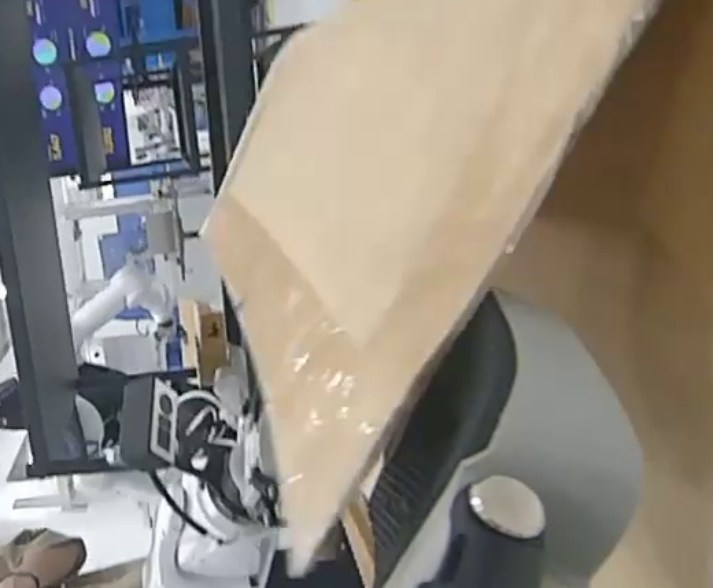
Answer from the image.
* **pixel <40, 383> depth from viewpoint:** 85.2 centimeters.
* **pixel <628, 239> depth from viewpoint:** 13.5 centimeters.
* **pixel <26, 159> depth from viewpoint:** 88.4 centimeters.
* **pixel <52, 21> depth from viewpoint:** 277.0 centimeters.
